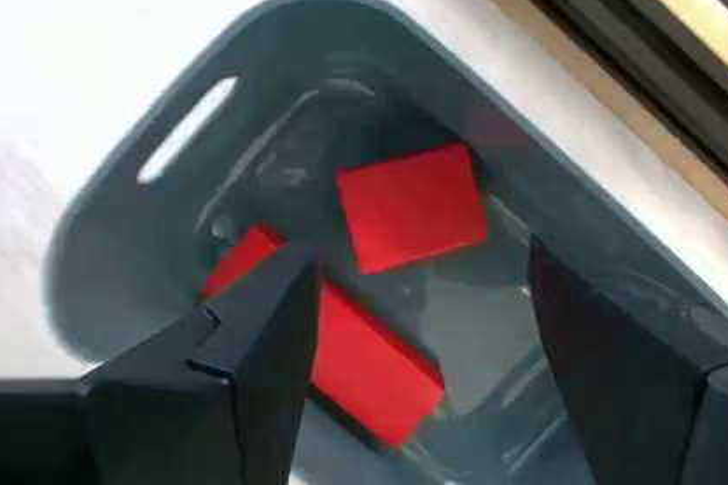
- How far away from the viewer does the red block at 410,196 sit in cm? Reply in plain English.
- Approximately 16.2 centimeters.
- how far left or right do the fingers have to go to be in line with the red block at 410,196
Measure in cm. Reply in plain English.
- About 0.3 centimeters to the left.
